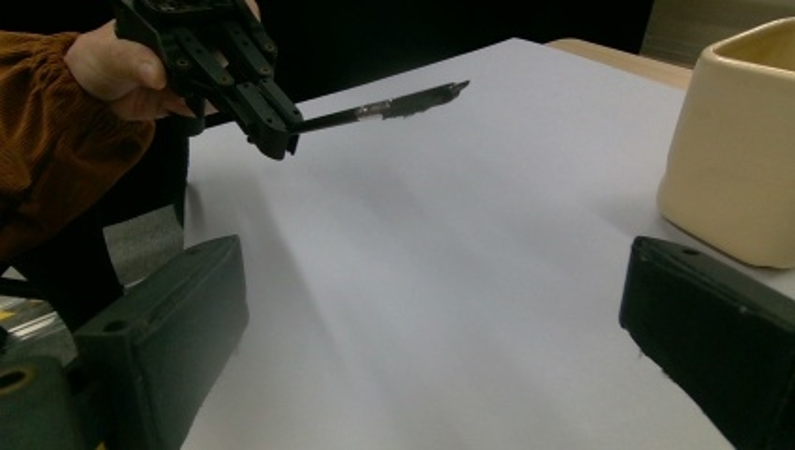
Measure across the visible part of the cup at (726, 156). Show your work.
Physical size ~ 11.9 cm
Edges: (726, 40), (726, 254)
Size in the image = 254 - 40 = 214 px
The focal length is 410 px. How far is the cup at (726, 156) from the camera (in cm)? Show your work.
Depth = focal length * physical size / size in the image = 410 * 11.9 / 214 = 22.8 cm
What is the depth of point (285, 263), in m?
0.30
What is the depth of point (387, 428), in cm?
19.7
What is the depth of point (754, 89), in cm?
19.2
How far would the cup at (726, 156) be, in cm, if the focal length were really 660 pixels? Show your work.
Depth = focal length * physical size / size in the image = 660 * 11.9 / 214 = 36.7 cm
